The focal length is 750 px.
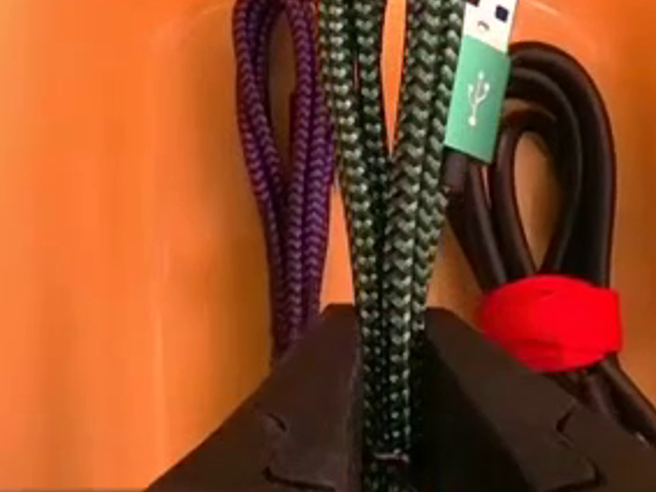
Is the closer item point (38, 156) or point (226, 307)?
point (38, 156)

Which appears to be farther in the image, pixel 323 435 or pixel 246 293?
pixel 246 293

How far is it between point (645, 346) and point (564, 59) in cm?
7.2

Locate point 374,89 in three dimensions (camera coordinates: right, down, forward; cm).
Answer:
(0.6, -2.2, 10.3)

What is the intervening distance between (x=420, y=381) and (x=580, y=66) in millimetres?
106

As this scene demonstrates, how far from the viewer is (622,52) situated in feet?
0.597

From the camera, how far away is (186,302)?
0.174m

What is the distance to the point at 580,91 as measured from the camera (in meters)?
0.173

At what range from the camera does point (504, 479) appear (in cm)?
7.1

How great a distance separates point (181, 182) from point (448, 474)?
107mm

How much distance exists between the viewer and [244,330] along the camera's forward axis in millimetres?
176

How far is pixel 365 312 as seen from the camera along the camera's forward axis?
9.9cm

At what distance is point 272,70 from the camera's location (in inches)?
6.85

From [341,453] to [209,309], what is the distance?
11.1 cm

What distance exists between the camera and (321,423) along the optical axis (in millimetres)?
71

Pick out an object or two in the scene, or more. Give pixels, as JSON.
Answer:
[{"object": "green-and-white plug", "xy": [483, 49]}]

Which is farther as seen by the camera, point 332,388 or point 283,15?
point 283,15

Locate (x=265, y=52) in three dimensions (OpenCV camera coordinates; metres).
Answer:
(-0.015, -0.045, 0.172)
